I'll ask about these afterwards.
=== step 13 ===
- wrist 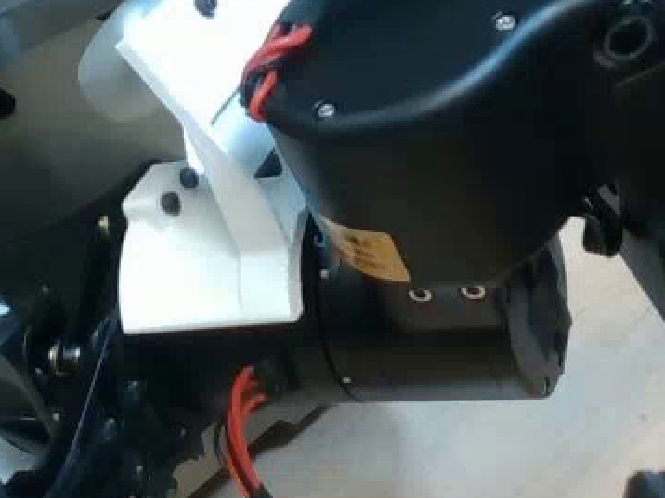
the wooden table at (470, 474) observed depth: 48.2 cm
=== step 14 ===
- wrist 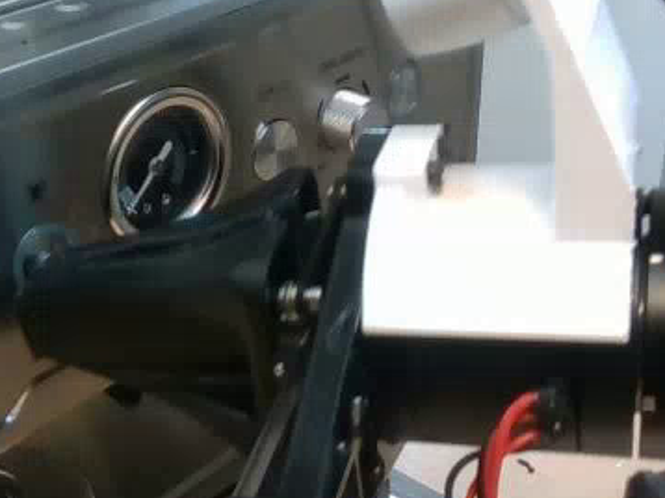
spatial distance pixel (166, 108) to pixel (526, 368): 12.8 cm
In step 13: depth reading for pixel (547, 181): 22.5 cm
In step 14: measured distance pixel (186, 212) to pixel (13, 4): 7.3 cm
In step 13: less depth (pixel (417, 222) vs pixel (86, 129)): pixel (417, 222)
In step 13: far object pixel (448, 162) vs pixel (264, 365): pixel (264, 365)
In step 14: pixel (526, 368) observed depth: 21.8 cm
